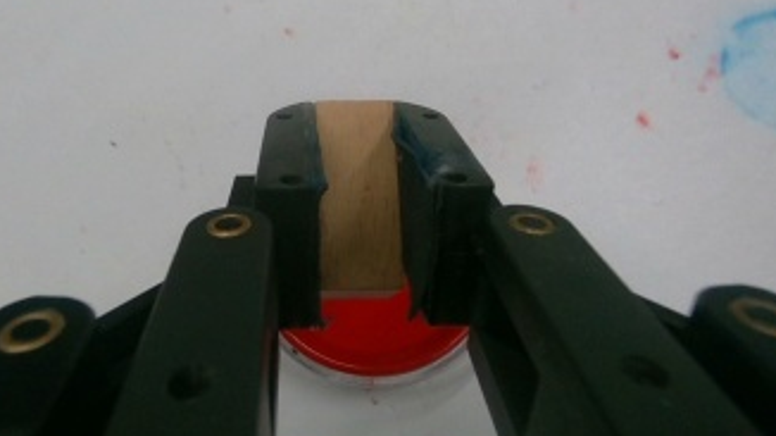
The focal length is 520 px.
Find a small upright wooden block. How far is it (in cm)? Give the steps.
Position in the image: (360, 201)
Endpoints: (358, 100), (364, 295)
Apparent size = √((364 - 358)² + (295 - 100)²) = 195 px
Actual size ≈ 4.0 cm
Distance = focal length · actual size / apparent size = 520 · 4.0 / 195 = 10.7 cm
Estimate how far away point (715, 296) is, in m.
0.065
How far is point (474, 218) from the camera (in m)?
0.084
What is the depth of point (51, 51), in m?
0.234
